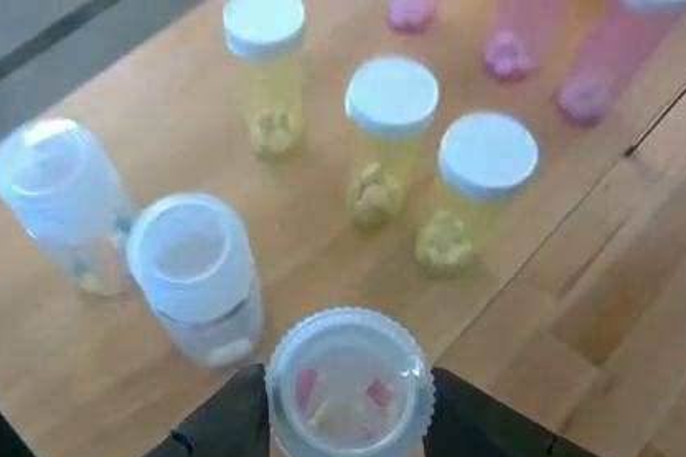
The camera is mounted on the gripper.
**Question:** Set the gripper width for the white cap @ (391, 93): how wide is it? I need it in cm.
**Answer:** around 2.7 cm

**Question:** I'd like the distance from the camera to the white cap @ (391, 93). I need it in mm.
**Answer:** around 160 mm

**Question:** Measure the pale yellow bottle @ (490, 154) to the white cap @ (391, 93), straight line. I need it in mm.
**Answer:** around 35 mm

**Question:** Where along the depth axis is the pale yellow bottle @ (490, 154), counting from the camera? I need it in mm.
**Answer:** around 151 mm

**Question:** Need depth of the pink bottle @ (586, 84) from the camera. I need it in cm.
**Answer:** around 21.5 cm

